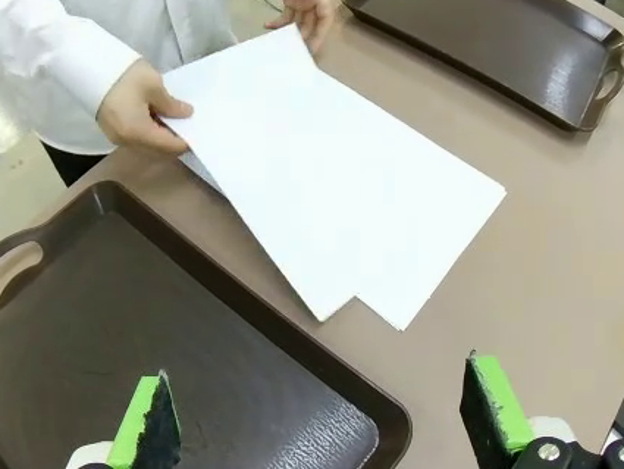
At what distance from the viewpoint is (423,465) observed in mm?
421

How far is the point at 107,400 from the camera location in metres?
0.423

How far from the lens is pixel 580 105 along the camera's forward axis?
2.140 feet

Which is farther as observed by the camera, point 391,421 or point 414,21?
point 414,21

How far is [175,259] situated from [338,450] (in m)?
0.232

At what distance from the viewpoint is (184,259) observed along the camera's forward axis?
49.0 centimetres

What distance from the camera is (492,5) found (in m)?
0.752

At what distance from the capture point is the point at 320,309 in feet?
1.602

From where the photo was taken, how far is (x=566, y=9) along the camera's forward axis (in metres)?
0.747

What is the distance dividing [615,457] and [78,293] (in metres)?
0.476

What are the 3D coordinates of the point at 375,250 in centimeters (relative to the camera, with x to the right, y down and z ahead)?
(6.3, 1.6, 52.4)

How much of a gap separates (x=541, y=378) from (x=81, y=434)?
1.386ft

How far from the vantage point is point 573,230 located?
55.7cm

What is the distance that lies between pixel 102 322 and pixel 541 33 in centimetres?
72.4

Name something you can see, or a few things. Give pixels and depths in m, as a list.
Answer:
- sheets (334, 166): 0.572 m

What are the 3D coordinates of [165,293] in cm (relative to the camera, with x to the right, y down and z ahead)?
(-13.6, 5.5, 48.0)

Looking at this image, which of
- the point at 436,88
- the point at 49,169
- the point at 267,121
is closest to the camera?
the point at 267,121

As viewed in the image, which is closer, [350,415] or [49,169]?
[350,415]
